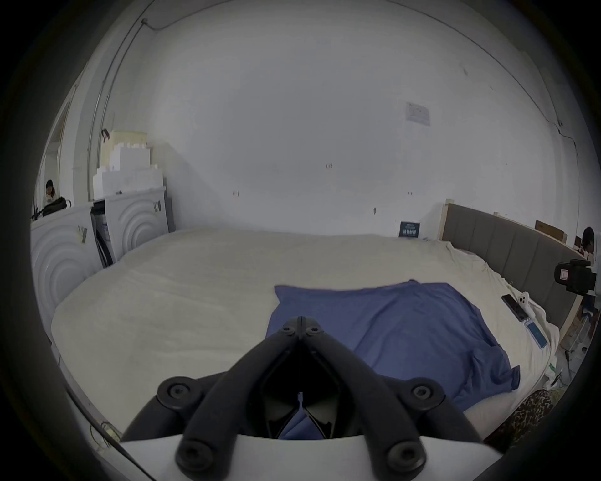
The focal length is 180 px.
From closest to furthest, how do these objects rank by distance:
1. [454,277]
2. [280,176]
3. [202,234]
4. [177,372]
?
1. [177,372]
2. [454,277]
3. [202,234]
4. [280,176]

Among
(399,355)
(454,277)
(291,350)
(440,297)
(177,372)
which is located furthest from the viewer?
(454,277)

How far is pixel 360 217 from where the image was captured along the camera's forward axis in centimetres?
118.9

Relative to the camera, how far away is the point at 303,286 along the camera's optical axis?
1.843 feet

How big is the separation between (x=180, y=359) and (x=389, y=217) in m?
1.345

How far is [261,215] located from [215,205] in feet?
1.225

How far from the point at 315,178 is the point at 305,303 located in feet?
2.883

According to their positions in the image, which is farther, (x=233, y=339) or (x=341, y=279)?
(x=341, y=279)

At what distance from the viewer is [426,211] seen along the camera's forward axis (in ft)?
3.727

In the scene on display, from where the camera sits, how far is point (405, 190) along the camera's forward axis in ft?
3.629

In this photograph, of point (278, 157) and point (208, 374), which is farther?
point (278, 157)

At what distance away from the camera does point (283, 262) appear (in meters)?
0.725

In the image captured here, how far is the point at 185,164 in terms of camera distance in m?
1.128

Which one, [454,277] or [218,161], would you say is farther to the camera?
[218,161]

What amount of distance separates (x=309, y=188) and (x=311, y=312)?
887 millimetres

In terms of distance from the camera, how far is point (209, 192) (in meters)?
1.193

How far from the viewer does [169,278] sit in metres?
0.530

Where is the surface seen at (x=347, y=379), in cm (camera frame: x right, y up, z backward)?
(1.8, -5.2, -5.2)

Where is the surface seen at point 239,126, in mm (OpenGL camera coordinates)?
(-434, 807, -1030)

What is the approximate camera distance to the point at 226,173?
1142mm

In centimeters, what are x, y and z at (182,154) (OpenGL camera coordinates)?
(-94.5, 68.9, -110.2)

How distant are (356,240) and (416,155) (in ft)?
2.626

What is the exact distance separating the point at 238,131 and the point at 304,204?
71.0 cm
